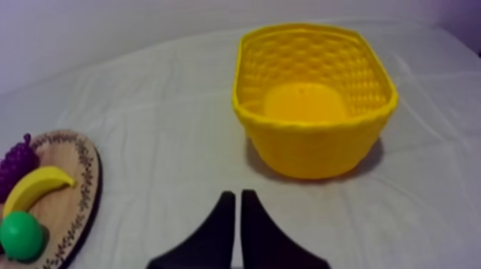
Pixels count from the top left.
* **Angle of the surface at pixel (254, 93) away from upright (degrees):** 14
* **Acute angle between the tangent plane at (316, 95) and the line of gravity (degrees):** 89
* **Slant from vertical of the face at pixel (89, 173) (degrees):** 82
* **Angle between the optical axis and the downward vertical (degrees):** 44
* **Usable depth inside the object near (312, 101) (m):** 0.102
